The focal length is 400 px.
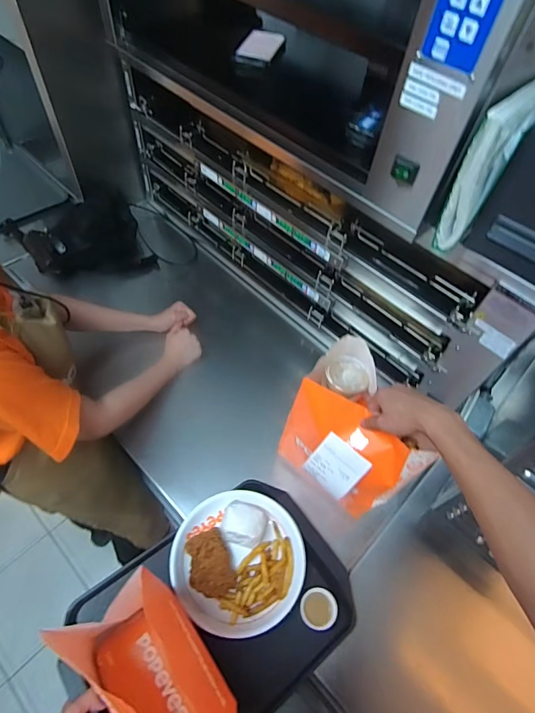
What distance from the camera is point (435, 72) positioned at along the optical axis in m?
0.454

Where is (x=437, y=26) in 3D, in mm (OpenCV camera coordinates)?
(181, -352, 429)

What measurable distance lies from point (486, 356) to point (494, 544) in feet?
1.201

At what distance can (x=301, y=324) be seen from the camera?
1013 mm

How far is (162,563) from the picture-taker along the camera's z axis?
664 millimetres

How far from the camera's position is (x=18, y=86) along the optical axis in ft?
4.072

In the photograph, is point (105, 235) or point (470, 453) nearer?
point (470, 453)

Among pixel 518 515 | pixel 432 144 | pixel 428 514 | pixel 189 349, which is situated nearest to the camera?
pixel 518 515

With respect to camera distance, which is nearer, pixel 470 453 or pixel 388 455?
pixel 470 453

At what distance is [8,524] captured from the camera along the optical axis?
1.395 meters

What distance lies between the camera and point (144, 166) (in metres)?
1.131

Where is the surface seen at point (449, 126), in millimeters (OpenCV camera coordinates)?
(215, -272, 476)

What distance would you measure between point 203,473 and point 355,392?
0.363 meters

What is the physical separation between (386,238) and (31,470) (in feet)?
2.507

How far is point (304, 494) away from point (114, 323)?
0.540 meters

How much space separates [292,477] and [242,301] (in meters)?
0.512

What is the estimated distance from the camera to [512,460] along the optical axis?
56.2 centimetres

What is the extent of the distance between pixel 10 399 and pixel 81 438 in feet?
0.520

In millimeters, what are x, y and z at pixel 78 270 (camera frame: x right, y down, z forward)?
(-487, -221, 1037)

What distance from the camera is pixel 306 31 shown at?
2.913 ft

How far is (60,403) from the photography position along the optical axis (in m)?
0.571

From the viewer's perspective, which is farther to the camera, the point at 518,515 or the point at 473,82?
the point at 473,82

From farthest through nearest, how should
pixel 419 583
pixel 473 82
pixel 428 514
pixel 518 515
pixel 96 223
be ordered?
pixel 419 583
pixel 96 223
pixel 428 514
pixel 473 82
pixel 518 515
